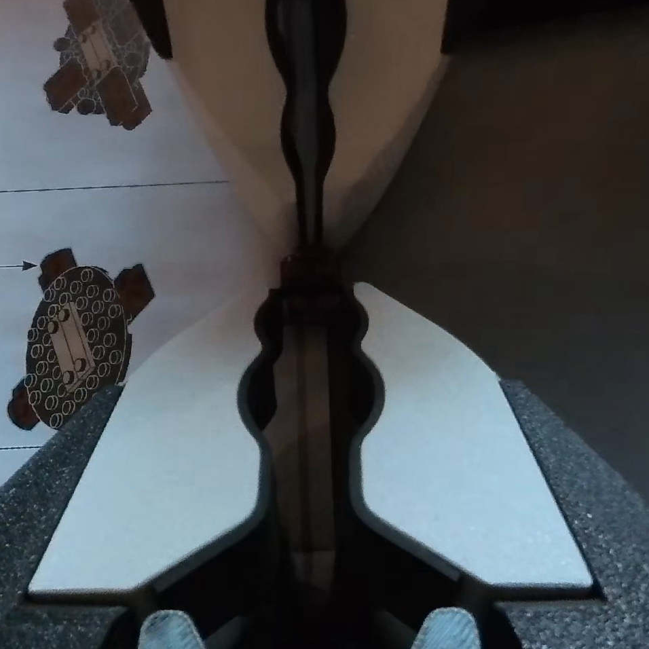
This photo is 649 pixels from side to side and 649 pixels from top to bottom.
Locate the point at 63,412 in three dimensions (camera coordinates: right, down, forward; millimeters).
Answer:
(-67, 23, 138)

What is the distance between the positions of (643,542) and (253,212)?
10.7 cm

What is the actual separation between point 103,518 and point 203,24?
9.8 centimetres

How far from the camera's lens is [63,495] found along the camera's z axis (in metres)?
0.07

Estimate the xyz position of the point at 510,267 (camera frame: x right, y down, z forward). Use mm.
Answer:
(50, -15, 150)

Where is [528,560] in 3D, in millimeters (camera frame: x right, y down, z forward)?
(24, 29, 67)

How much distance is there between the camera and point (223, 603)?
2.79 inches

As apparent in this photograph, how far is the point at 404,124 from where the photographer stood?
0.12 meters

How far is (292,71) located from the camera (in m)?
0.17

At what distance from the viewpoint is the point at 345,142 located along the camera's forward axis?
0.12 m

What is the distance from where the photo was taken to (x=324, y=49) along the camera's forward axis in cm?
17.3

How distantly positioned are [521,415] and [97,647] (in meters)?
0.07

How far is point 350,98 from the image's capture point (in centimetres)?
12.1

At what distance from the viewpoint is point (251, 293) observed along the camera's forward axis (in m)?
0.12

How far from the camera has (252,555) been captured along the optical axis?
71 mm
